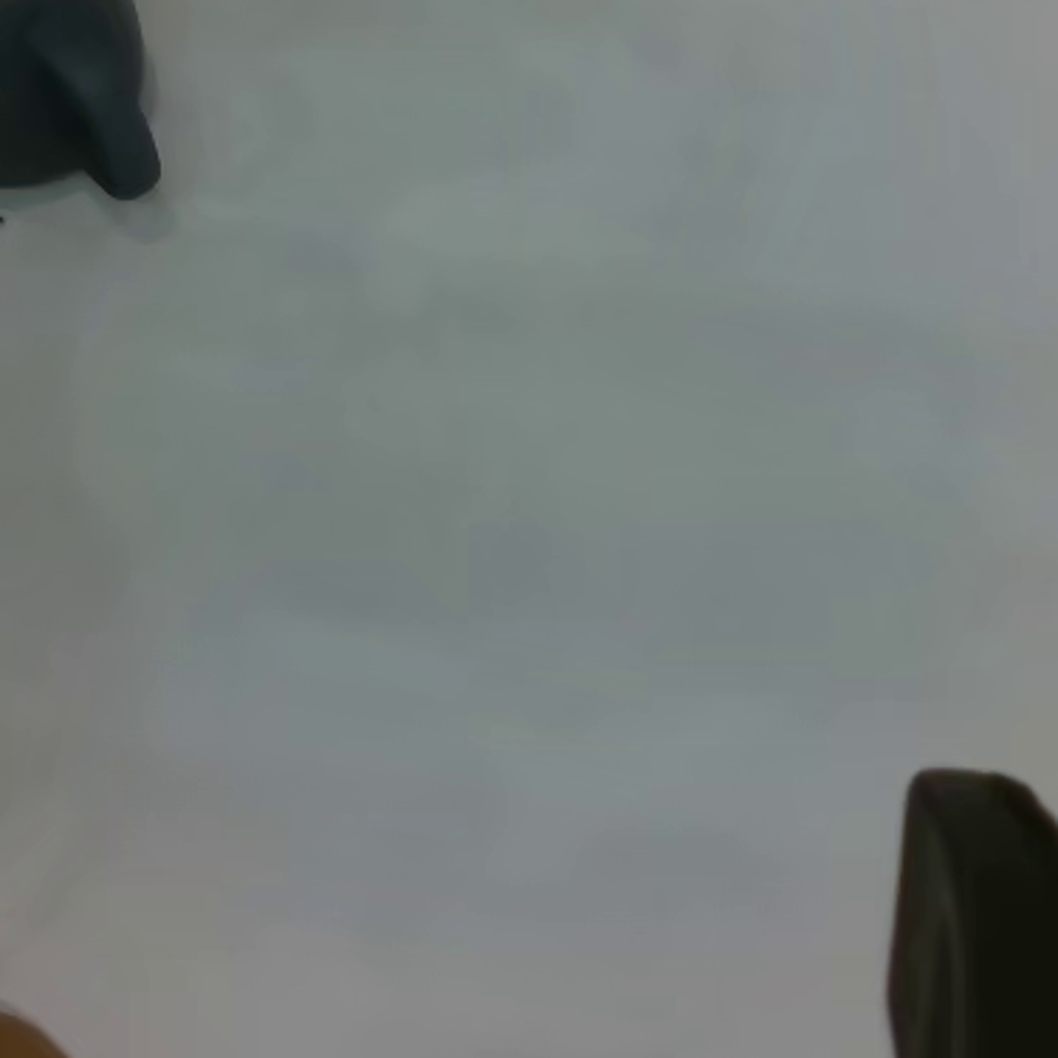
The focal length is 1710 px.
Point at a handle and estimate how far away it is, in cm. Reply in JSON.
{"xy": [125, 165], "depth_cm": 56.8}
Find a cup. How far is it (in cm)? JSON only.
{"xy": [1, 83], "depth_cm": 54.6}
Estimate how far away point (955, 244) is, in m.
0.580
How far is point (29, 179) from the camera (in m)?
0.582
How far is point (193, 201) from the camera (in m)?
0.582
